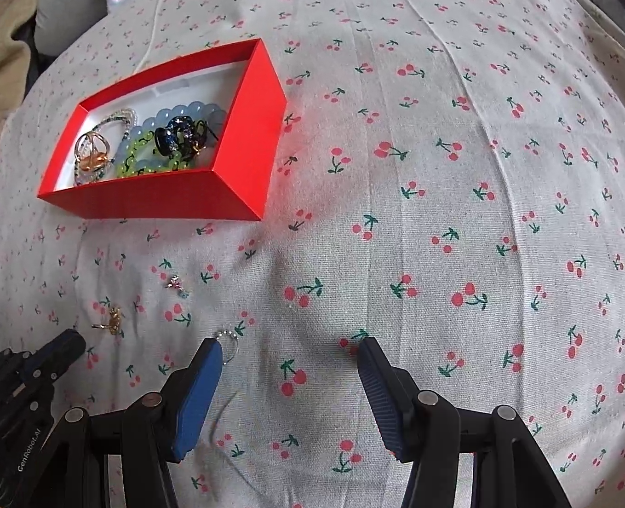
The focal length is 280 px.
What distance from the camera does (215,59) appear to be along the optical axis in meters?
0.153

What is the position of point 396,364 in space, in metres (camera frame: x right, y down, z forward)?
(0.043, 0.055, 0.132)

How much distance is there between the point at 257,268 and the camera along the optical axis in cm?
16.1

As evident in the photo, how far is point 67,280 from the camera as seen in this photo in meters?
0.191

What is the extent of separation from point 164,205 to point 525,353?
23.3cm

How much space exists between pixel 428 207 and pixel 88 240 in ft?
0.891

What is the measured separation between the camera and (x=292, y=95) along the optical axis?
0.636ft

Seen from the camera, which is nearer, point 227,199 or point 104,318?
point 227,199

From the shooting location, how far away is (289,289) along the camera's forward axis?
15.3 cm

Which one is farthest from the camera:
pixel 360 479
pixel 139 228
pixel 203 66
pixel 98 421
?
pixel 139 228

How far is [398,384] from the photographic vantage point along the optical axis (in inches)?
3.29

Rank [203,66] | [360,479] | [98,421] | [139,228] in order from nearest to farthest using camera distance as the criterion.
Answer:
[98,421], [360,479], [203,66], [139,228]

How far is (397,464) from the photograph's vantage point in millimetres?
111

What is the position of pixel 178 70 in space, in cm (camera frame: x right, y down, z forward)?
(-9.6, -13.9, 16.0)

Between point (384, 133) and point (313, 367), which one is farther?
point (384, 133)

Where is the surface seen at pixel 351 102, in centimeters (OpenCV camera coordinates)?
(2.9, -10.8, 18.0)

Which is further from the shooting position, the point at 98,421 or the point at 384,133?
the point at 384,133

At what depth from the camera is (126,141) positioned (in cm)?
15.9

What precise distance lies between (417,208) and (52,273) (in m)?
0.329

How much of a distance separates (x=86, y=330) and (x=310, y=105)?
0.838ft

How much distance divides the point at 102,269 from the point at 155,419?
0.181 m

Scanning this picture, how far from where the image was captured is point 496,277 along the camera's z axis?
0.132m

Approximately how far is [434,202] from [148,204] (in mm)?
174
